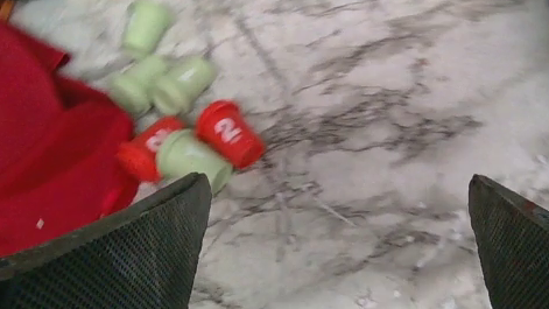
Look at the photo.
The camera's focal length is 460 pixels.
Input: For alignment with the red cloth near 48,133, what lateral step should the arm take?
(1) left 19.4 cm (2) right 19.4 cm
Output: 1
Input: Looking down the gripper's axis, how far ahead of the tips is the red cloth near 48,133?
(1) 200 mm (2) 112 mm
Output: 2
